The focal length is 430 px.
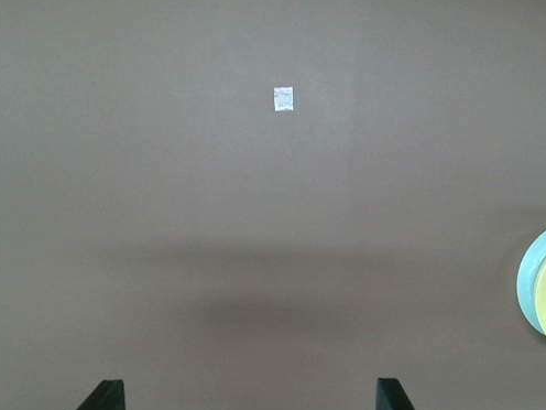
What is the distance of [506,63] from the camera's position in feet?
1.796

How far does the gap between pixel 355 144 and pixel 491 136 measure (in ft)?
0.588

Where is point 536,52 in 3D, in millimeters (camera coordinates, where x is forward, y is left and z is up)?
(546, -336, 194)

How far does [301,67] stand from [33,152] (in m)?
0.369

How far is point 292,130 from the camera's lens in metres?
0.561

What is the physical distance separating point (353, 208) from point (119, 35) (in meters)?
0.375

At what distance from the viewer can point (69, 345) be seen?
598 millimetres

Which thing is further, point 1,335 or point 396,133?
point 1,335

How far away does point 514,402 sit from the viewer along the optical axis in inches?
23.52

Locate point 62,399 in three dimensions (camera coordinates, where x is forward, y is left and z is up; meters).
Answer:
(0.607, 0.308, -0.284)

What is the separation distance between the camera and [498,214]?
0.569 meters

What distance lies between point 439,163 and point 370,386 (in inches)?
12.84

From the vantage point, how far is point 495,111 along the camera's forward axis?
1.818 feet

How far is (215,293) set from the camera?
1.922 feet

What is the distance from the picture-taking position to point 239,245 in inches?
22.75

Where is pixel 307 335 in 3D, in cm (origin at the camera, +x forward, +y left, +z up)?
(59.0, -4.9, -18.3)

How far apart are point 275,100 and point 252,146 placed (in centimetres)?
6.5

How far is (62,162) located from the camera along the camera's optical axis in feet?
1.873

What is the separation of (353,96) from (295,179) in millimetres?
129

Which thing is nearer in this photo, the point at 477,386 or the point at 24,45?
the point at 24,45

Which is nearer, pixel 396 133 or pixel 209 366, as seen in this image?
pixel 396 133
